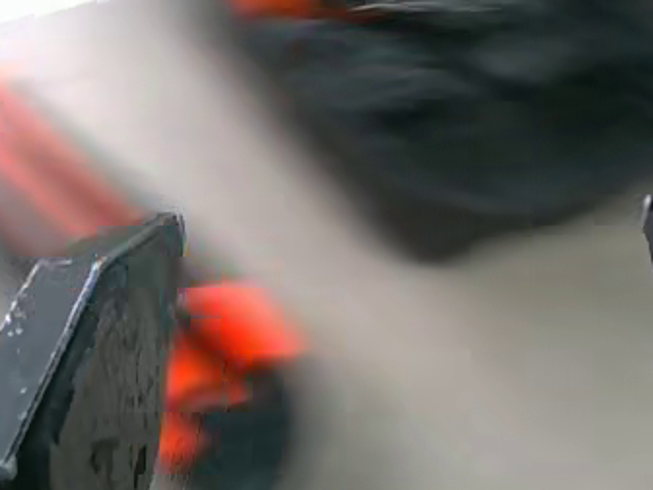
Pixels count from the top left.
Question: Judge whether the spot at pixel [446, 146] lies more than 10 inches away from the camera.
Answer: no

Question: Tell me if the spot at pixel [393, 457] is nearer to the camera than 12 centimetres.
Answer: no

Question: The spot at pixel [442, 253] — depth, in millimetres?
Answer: Roughly 204 millimetres.

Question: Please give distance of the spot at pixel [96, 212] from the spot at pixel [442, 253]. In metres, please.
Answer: Approximately 0.088 metres.

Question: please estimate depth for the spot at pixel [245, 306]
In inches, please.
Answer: I'd say 6.6 inches.

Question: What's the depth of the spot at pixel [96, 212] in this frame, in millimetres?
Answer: Looks like 174 millimetres.

